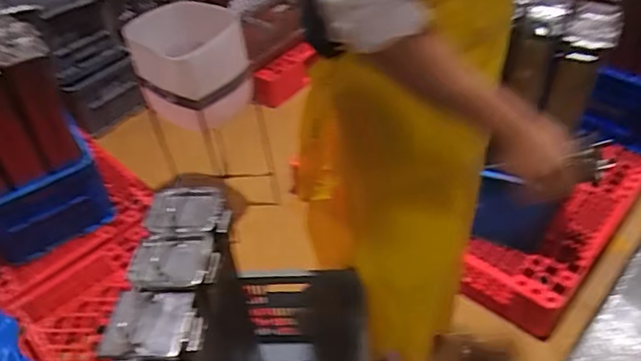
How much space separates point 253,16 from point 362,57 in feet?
5.697

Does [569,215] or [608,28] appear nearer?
[608,28]

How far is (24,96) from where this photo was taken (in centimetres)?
134.3

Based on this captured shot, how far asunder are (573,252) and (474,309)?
0.316 metres

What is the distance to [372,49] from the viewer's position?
0.728 m

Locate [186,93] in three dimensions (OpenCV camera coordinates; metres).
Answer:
(-0.339, -0.220, 1.383)

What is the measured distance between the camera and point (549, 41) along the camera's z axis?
1274 millimetres

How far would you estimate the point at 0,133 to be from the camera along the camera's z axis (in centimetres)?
139.4

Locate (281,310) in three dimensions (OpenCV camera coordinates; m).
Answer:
(-0.093, 0.311, 1.302)

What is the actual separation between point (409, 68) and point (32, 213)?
1266 millimetres

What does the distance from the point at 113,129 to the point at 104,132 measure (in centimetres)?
4.9

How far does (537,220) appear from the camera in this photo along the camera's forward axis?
1705 millimetres

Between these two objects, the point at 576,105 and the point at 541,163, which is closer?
the point at 541,163

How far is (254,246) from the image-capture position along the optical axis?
2107mm

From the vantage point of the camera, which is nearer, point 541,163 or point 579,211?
point 541,163

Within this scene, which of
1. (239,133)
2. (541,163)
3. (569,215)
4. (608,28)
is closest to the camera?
(541,163)

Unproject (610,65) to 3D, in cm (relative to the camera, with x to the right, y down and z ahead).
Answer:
(85.4, -33.7, 160.7)

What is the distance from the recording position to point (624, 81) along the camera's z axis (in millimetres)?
1620

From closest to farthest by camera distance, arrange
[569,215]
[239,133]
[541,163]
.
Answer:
[541,163] → [569,215] → [239,133]

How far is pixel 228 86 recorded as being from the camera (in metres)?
1.424

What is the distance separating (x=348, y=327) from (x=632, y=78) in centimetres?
113.8

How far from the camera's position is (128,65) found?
2066mm

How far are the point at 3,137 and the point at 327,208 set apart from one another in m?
0.868
